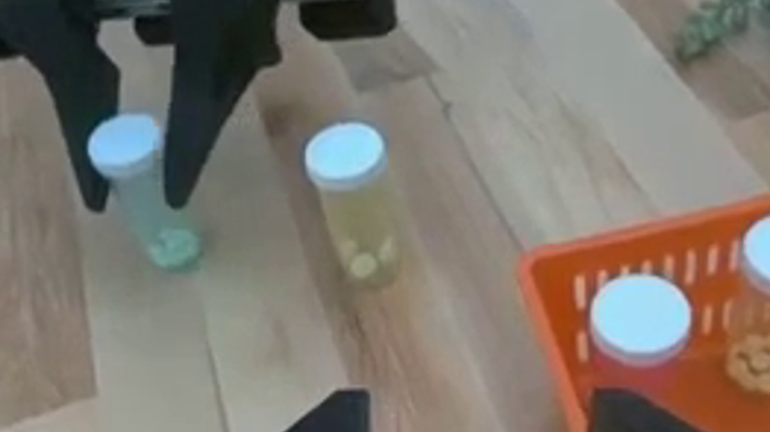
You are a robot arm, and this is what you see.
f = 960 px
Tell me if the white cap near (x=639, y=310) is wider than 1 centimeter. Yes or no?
Yes
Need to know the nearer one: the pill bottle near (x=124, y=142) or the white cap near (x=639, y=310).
Pretty sure it's the white cap.
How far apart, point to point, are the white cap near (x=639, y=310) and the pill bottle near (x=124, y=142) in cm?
roughly 18.4 centimeters
